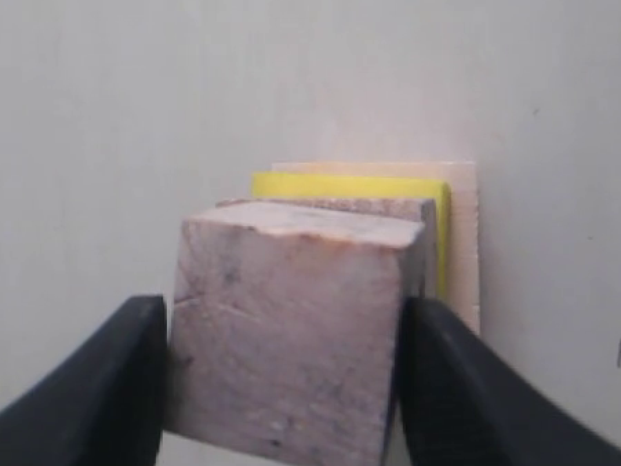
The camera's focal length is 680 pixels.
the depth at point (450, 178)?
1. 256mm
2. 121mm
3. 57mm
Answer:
1. 256mm
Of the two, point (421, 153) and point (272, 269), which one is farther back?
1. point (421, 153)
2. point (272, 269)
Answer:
1. point (421, 153)
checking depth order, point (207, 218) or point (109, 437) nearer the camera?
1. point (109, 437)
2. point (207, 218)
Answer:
1. point (109, 437)
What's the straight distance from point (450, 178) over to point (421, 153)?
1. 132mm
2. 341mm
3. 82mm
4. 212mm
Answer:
3. 82mm
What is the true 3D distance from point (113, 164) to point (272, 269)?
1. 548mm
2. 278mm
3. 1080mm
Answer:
2. 278mm
